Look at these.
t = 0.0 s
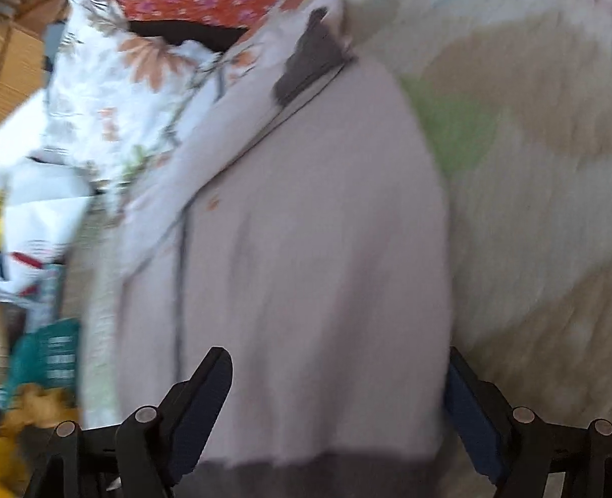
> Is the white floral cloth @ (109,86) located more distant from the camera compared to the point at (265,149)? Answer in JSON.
{"value": true}
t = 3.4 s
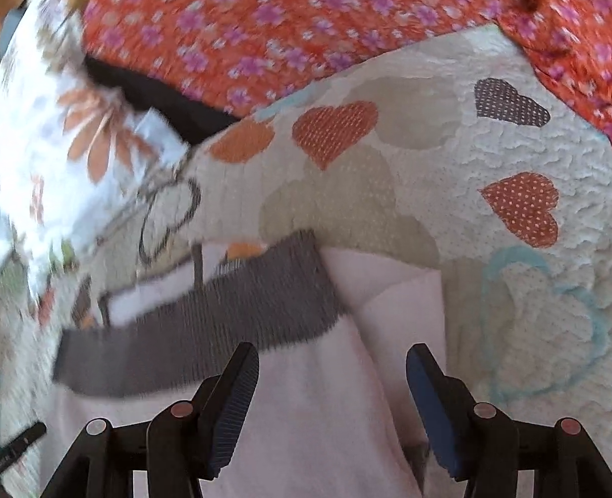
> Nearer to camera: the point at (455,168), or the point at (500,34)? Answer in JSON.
{"value": "point at (455,168)"}
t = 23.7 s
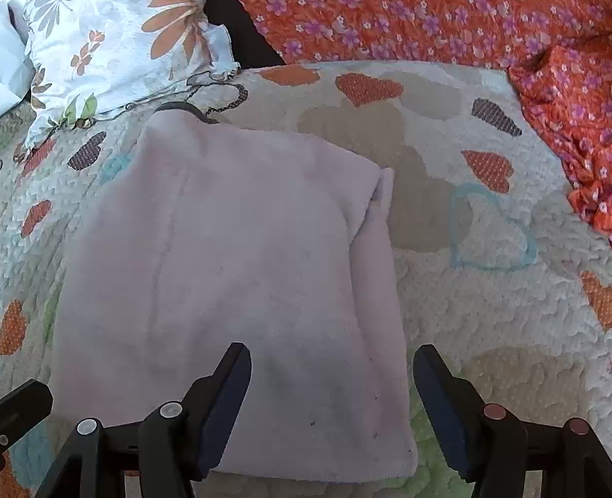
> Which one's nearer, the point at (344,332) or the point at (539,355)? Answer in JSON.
{"value": "point at (344,332)"}
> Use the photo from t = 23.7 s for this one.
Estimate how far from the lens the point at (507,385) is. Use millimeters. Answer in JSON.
{"value_mm": 149}
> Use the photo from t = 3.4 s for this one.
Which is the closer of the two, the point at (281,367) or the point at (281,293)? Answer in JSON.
{"value": "point at (281,367)"}
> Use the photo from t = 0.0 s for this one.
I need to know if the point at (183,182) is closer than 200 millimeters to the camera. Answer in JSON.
{"value": false}
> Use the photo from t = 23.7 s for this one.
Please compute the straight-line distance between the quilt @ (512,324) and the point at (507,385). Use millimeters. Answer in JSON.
{"value_mm": 46}
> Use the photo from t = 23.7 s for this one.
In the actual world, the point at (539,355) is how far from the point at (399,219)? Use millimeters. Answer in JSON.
{"value_mm": 149}
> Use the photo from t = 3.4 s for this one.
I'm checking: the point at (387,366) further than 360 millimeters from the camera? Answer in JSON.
{"value": false}
